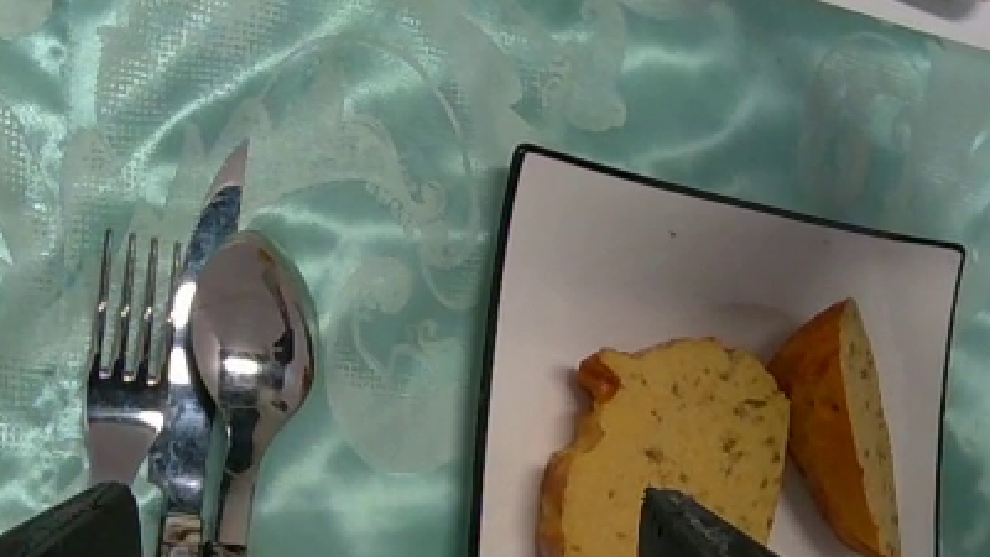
Q: Range to the bread slice at (825,367)?
A: 34.4 centimetres
Q: need width of the bread slice at (825,367)
A: 3.7 centimetres
Q: Whats the length of the bread slice at (825,367)
A: 9.0 centimetres
